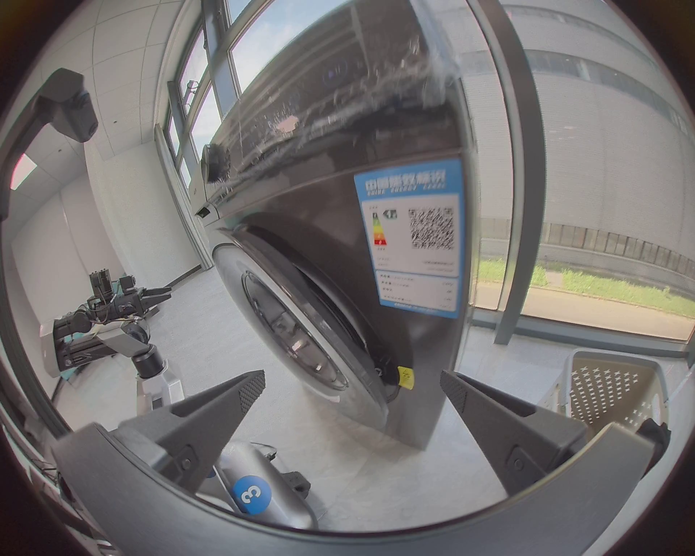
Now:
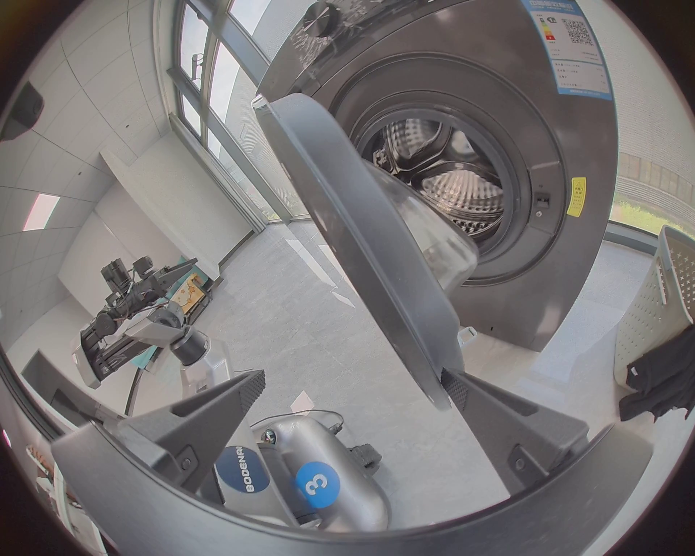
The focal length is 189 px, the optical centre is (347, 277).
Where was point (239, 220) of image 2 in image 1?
[189, 252]
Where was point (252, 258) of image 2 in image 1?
[192, 297]
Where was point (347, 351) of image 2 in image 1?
[253, 423]
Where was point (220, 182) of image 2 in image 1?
[181, 209]
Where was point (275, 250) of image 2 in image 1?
[214, 296]
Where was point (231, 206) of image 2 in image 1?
[185, 236]
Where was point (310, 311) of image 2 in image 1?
[229, 374]
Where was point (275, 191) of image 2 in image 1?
hidden
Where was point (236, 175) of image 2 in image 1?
hidden
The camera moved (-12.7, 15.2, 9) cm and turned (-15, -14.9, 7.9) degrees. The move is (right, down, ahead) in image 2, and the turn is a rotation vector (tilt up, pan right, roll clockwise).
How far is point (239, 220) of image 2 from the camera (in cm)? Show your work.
Same point in image 1: (189, 252)
Lens distortion: too large to triangulate
Estimated depth ≈ 309.1 cm
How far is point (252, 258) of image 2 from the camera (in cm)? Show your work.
Same point in image 1: (192, 297)
Lens distortion: too large to triangulate
Estimated depth ≈ 238.1 cm
